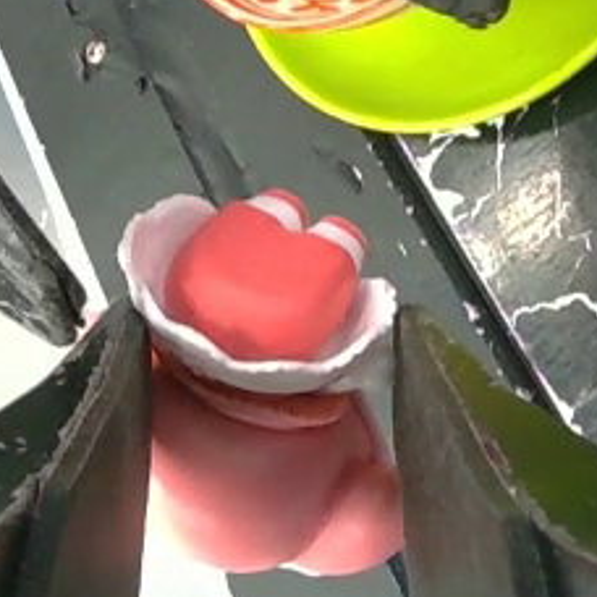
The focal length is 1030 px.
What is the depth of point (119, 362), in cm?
11.4
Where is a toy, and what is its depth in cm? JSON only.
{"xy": [257, 294], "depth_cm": 13.0}
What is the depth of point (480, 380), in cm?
10.9
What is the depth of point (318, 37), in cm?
31.5
